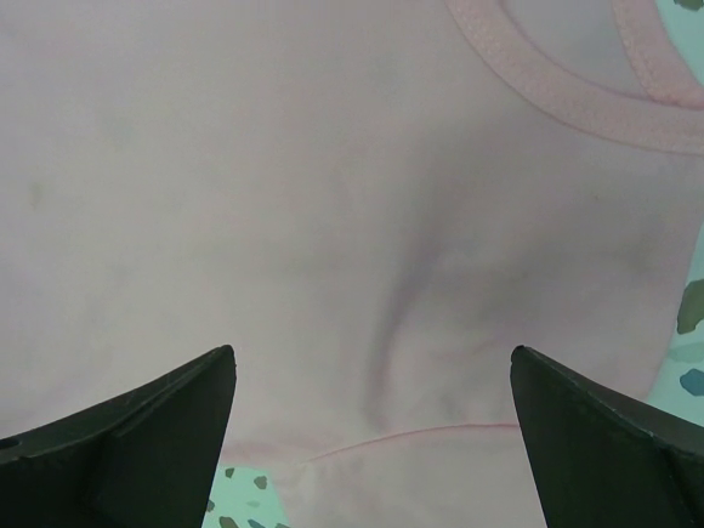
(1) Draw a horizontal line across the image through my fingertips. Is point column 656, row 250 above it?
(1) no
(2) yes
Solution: 2
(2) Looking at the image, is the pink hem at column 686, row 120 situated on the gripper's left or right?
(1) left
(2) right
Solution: 2
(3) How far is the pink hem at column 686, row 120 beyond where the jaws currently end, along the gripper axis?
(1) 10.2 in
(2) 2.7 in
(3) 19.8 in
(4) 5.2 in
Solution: 2
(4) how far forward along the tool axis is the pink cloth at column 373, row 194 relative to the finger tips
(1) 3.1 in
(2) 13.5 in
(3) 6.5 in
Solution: 1
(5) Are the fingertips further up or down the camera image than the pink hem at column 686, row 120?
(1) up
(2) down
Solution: 2
